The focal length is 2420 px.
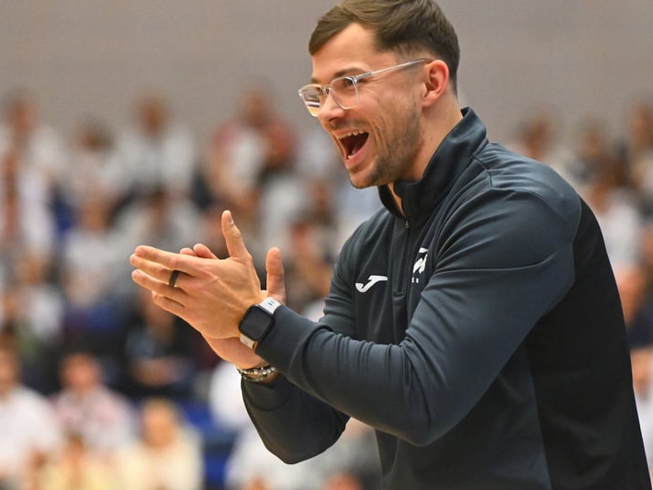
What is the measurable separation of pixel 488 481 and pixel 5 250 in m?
15.8

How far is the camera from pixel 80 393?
17.2m

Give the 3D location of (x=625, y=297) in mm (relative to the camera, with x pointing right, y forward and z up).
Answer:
(2123, 17147, -371)

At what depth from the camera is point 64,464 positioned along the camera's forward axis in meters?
16.0

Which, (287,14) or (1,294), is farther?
(287,14)

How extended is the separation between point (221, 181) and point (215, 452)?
536 centimetres

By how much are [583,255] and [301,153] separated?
18.4m

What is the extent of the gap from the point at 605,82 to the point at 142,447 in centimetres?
1245

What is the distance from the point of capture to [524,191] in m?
4.95

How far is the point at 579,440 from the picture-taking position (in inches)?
199

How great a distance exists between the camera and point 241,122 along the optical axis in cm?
2360

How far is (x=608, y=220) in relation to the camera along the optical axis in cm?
2028

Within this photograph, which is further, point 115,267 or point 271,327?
point 115,267

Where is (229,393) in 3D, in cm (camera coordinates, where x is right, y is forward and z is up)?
(-71, 1756, -108)

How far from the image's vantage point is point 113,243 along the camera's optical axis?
67.4ft

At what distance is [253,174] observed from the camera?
2203 centimetres

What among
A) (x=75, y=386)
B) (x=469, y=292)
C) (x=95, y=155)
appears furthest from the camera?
(x=95, y=155)

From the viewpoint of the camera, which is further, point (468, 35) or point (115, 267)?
point (468, 35)

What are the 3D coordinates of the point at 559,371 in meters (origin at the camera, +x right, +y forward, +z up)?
(0.49, 5.09, -0.27)

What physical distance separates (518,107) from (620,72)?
124 cm

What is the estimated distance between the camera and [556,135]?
25265 millimetres

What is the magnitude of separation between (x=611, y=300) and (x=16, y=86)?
22319 millimetres

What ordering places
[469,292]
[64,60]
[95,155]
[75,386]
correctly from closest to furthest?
[469,292], [75,386], [95,155], [64,60]
